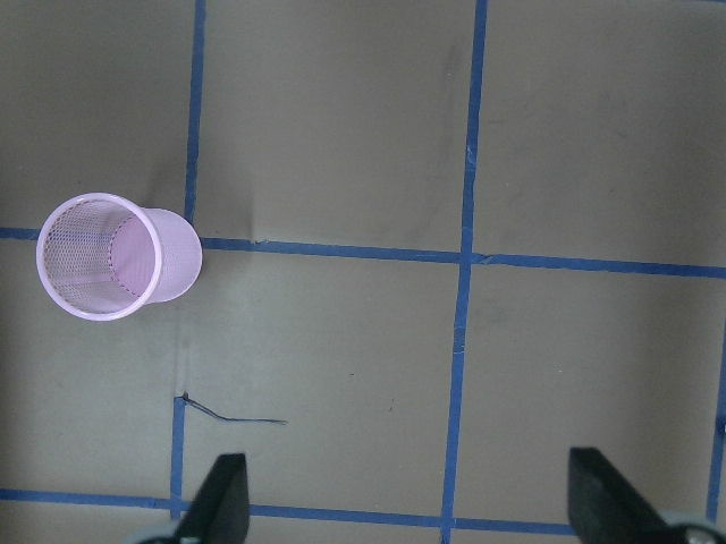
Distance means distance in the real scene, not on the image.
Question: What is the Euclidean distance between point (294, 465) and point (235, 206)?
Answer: around 23.9 centimeters

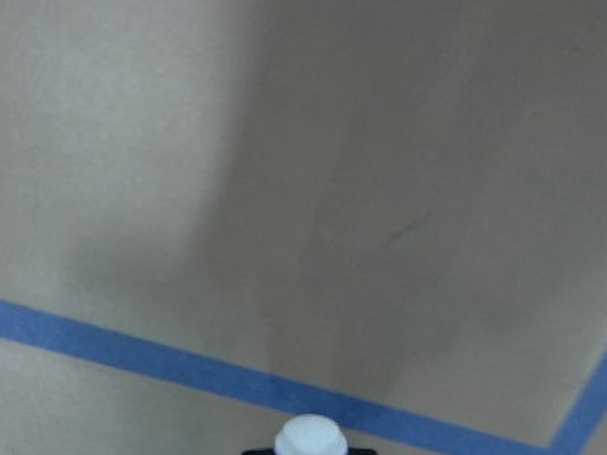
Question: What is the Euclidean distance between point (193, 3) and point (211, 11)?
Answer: around 0.4 centimeters

